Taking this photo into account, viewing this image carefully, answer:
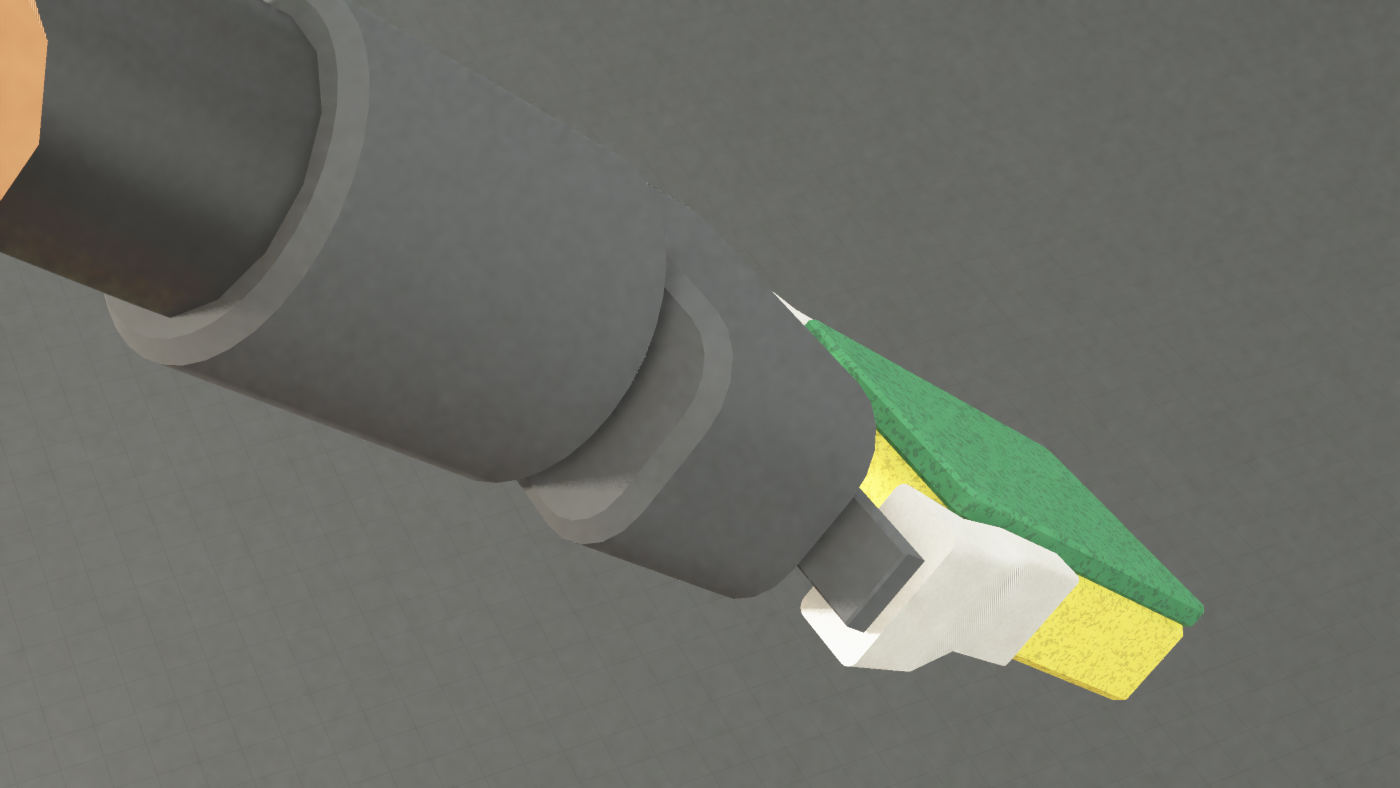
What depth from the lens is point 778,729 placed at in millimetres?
835

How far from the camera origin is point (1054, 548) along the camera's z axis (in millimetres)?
401

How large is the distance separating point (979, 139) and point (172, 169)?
0.95 metres

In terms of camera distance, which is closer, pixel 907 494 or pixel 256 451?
pixel 907 494

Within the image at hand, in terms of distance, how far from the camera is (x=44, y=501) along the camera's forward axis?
905 mm

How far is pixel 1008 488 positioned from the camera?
0.41 metres

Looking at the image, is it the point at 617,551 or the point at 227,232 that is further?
the point at 617,551

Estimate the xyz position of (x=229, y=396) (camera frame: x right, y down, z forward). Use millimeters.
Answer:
(-225, 1, 964)

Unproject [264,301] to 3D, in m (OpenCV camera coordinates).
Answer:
(-0.059, -0.012, 0.273)

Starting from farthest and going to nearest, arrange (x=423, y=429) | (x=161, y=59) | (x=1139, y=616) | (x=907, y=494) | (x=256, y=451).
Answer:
(x=256, y=451), (x=1139, y=616), (x=907, y=494), (x=423, y=429), (x=161, y=59)

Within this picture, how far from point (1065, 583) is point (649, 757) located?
1.489ft

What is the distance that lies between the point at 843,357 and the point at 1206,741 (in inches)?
19.57

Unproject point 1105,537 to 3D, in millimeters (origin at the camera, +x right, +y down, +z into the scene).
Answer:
(87, 31, 434)

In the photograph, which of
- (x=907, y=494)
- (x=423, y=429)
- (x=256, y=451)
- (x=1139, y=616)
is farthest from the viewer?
(x=256, y=451)

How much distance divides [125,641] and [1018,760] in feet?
1.23

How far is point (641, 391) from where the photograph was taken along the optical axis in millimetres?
318

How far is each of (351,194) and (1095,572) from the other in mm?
202

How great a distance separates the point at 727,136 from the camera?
115.5 cm

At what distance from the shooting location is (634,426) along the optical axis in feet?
1.04

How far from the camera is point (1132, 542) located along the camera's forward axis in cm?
45.3

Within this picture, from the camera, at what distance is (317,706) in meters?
0.83
